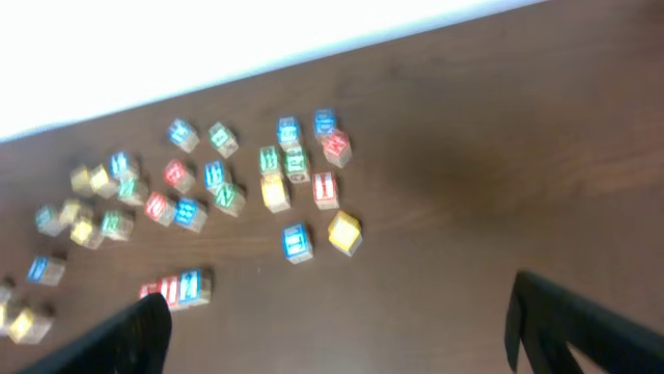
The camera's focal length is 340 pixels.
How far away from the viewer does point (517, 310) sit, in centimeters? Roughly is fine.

9 cm

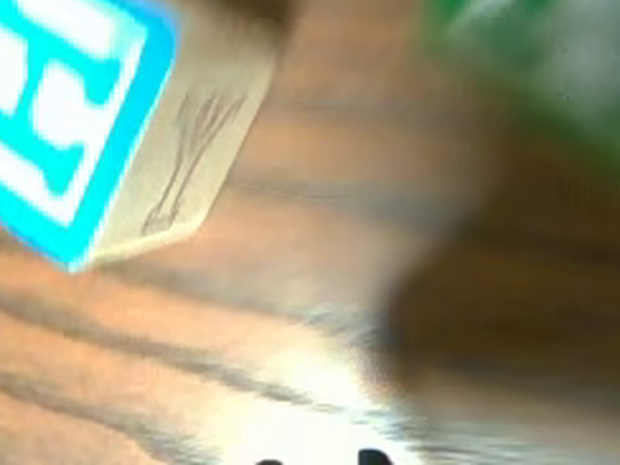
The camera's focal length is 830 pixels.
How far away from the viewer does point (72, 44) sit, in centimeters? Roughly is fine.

9 cm

